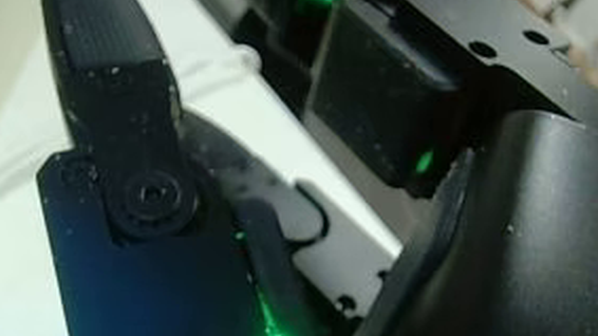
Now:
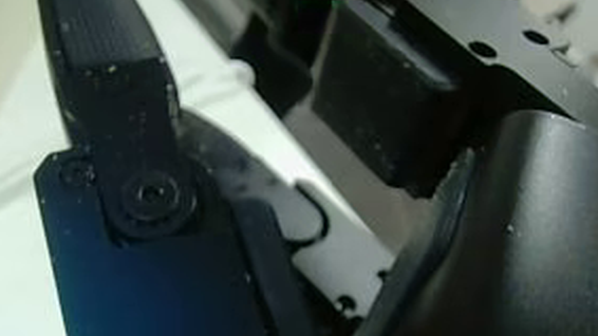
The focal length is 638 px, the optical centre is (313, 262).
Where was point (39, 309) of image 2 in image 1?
[51, 290]
